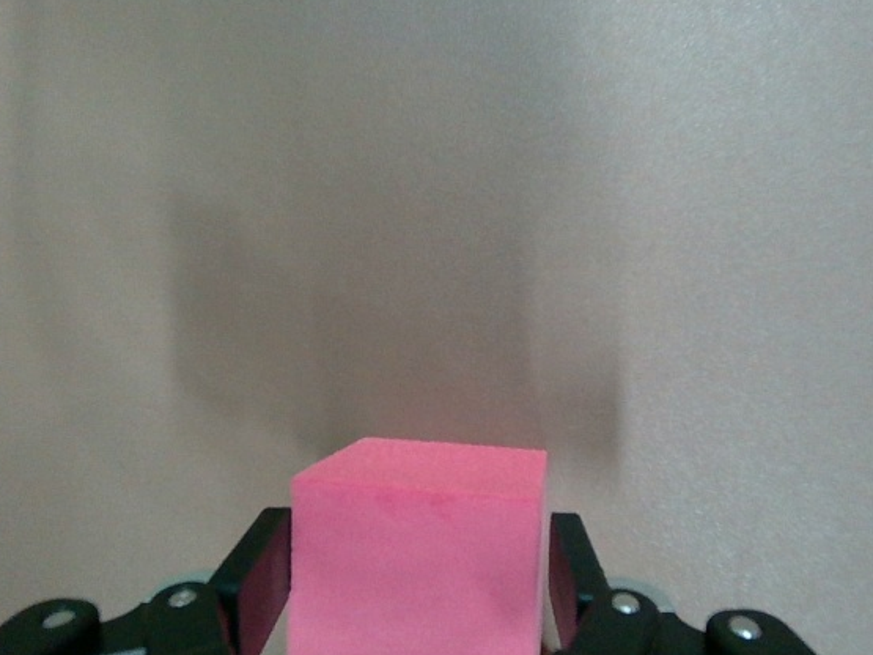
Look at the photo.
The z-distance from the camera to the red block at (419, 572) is 14.3 centimeters.
